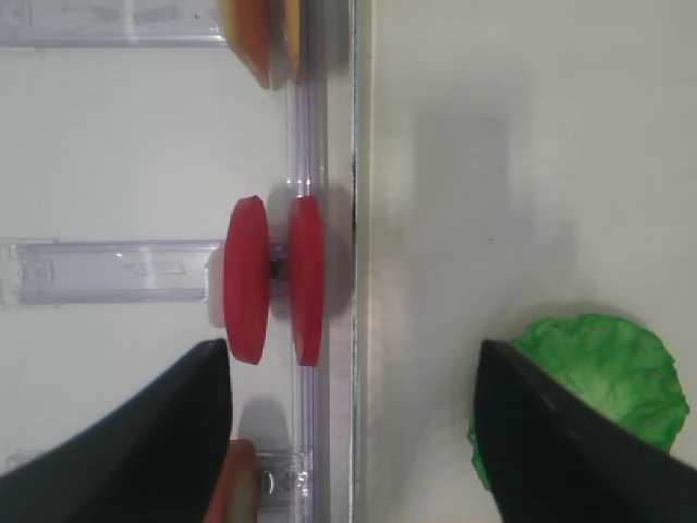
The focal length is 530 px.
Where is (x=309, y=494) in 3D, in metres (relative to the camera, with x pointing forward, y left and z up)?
(0.316, 0.024, -0.151)

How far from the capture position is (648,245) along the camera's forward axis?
0.299m

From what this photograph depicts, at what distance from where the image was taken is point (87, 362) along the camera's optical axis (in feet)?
1.007

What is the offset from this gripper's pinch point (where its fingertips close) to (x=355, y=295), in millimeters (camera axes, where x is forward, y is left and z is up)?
(179, -2, -5)

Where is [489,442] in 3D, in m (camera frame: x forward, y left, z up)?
(0.108, -0.028, -0.041)

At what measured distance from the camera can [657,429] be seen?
295mm

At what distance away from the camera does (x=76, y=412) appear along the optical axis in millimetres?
311

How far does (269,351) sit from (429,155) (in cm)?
14.4

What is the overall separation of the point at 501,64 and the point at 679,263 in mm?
149

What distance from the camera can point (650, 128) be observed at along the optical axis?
28.9cm

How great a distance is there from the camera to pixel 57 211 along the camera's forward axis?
29.5cm

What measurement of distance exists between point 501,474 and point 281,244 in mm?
210

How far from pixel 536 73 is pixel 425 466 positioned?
23.2 cm

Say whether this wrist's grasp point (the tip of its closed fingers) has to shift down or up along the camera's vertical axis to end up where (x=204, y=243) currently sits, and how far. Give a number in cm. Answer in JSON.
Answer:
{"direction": "up", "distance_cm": 2.5}

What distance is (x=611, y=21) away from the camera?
0.281 m

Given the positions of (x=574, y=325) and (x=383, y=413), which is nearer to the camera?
(x=574, y=325)

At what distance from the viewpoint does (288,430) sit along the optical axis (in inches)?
12.46

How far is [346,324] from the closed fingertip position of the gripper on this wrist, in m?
0.186

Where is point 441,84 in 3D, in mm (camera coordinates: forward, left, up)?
(287, -49, 82)

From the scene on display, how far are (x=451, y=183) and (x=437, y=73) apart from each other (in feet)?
0.194

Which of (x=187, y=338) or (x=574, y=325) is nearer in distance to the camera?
(x=574, y=325)

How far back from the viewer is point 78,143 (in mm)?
290

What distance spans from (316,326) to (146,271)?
0.419 feet

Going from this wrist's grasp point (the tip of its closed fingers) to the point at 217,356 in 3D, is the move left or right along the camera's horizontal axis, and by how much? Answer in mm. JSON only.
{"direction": "left", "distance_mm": 28}
